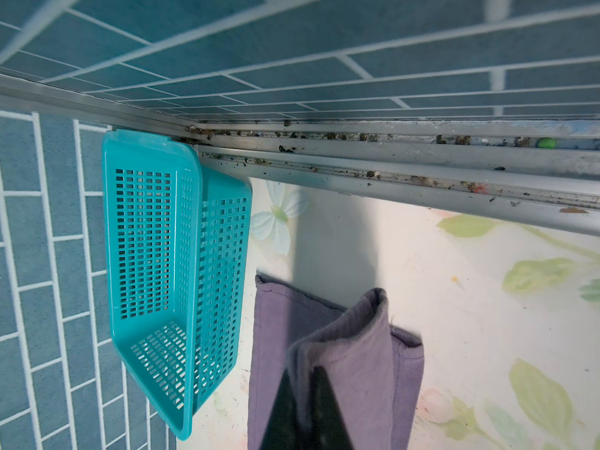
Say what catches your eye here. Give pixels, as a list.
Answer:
- hem [356,335]

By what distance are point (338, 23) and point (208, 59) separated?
0.092 meters

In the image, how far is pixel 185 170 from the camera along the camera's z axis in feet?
1.425

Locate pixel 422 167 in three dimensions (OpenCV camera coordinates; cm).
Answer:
(11.7, -5.1, 24.3)

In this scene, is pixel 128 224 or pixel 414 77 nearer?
pixel 414 77

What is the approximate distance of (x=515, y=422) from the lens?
200 millimetres

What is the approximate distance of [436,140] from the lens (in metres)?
0.263

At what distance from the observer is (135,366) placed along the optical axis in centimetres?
41.1

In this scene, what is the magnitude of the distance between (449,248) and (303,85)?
0.173 m

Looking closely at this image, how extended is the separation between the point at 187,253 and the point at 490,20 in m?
0.478

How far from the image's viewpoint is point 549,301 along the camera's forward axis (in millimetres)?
183

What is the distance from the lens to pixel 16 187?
33.2 cm

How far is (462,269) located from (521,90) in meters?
0.126

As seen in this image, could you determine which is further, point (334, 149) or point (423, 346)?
point (334, 149)

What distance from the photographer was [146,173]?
1.383 ft

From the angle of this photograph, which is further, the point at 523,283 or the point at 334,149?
the point at 334,149

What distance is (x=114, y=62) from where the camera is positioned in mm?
182

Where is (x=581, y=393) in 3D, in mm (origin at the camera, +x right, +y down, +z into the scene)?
(200, 111, 176)
